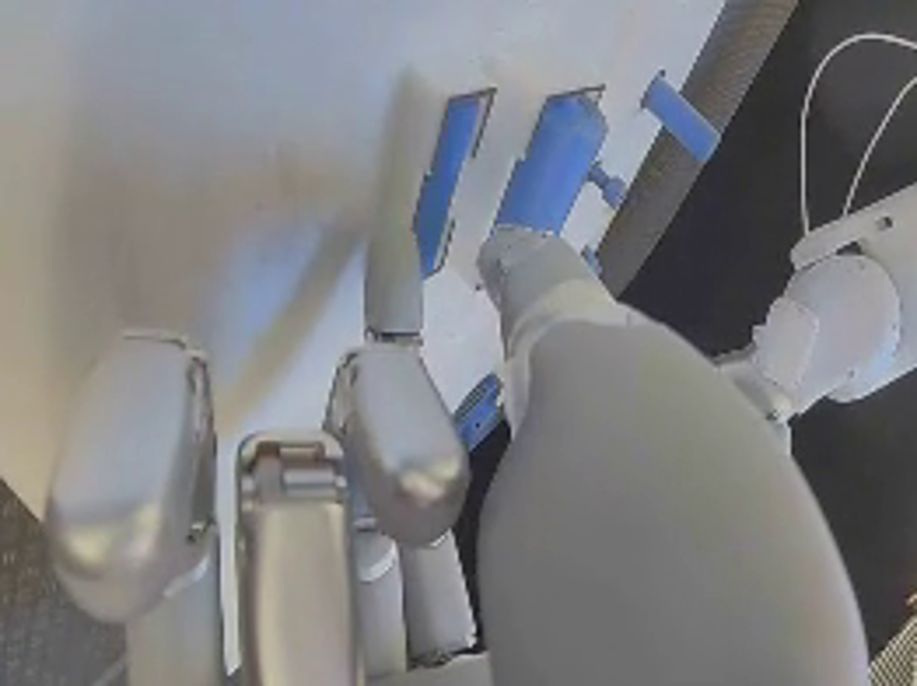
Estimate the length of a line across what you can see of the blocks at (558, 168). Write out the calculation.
Actual size: about 2.1 cm
Endpoints: (525, 153), (586, 181)
Size in the image = sqrt((586 - 525)^2 + (181 - 153)^2) = 67 px
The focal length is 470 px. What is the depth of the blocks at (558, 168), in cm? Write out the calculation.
Depth = focal length * actual size / size in the image = 470 * 2.1 / 67 = 14.7 cm
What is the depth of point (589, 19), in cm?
14.9
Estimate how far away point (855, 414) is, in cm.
88.4
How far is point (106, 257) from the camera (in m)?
0.071
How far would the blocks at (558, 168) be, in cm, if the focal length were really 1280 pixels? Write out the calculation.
Depth = focal length * actual size / size in the image = 1280 * 2.1 / 67 = 40.1 cm
